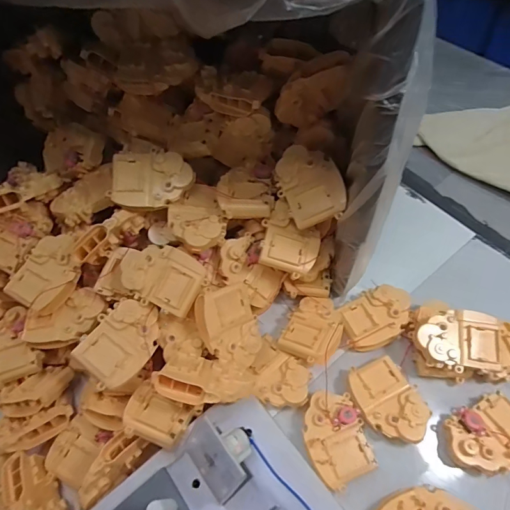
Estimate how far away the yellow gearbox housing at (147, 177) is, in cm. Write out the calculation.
Edges: (112, 180), (195, 180)
Actual size ≈ 10.2 cm
Size in pixels = 195 − 112 = 83 px
Focal length ≈ 370 px
Depth = focal length × actual size / size in pixels = 370 × 10.2 / 83 = 45.5 cm
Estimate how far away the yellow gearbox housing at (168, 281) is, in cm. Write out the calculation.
Edges: (125, 253), (197, 294)
Actual size ≈ 9.8 cm
Size in pixels = √((197 − 125)² + (294 − 253)²) = 83 px
Depth = focal length × actual size / size in pixels = 370 × 9.8 / 83 = 43.7 cm
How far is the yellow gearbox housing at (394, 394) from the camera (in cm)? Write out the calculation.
Edges: (365, 363), (418, 443)
Actual size ≈ 11.6 cm
Size in pixels = √((418 − 365)² + (443 − 363)²) = 96 px
Depth = focal length × actual size / size in pixels = 370 × 11.6 / 96 = 44.7 cm
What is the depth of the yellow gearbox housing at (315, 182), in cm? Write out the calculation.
Edges: (291, 146), (329, 219)
Actual size ≈ 9.9 cm
Size in pixels = √((329 − 291)² + (219 − 146)²) = 82 px
Depth = focal length × actual size / size in pixels = 370 × 9.9 / 82 = 44.7 cm
